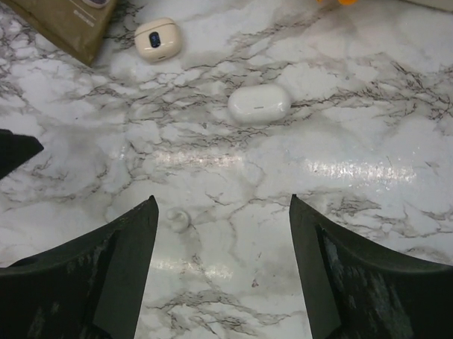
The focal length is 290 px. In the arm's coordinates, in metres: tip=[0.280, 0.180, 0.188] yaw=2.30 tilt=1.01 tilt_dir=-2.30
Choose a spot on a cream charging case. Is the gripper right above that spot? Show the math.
Cream charging case: at (157, 37)
Where the gripper would land: (257, 206)
Offset right in the picture ≈ -0.107 m
Offset up in the picture ≈ 0.191 m
Picture right, in the arm's axes = (cos(yaw), sin(yaw)) = (cos(2.30), sin(2.30)) = (-0.666, 0.746)
Picture up, in the arm's axes = (-sin(yaw), cos(yaw)) = (-0.746, -0.666)
Move = offset right * picture right + offset up * picture up = -0.107 * (-0.666, 0.746) + 0.191 * (-0.746, -0.666) = (-0.071, -0.207) m
Goal = tip + move = (0.280, 0.180) + (-0.071, -0.207) = (0.209, -0.027) m
Length of the move = sqrt((-0.071)^2 + (-0.207)^2) = 0.219 m
Lined up (within 0.02 m)? 0.219 >= 0.02, so no
